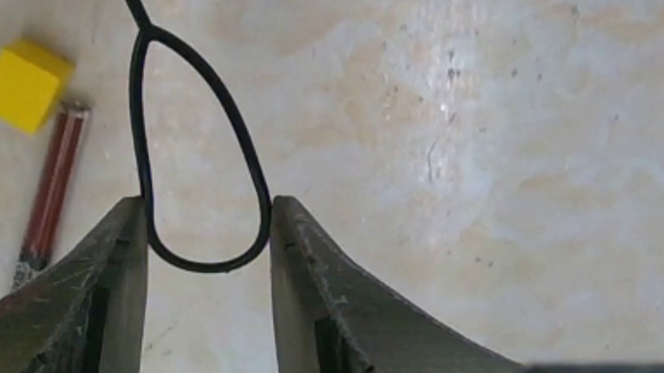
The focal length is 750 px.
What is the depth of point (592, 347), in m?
0.322
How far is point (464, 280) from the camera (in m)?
0.317
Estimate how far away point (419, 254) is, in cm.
31.5
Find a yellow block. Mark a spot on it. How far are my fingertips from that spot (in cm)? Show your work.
Where the fingertips would meet: pixel (208, 208), depth ≈ 14.9 cm
Yellow block: pixel (31, 73), depth ≈ 27.6 cm
Forward = object depth − fingertip depth = 27.6 − 14.9 = 12.7 cm
Right of the fingertips ≈ -6.9 cm
Down from the fingertips ≈ -3.2 cm
Straight-line distance = √(forward² + right² + down²) = √(12.7² + (-6.9)² + (-3.2)²) = 14.8 cm
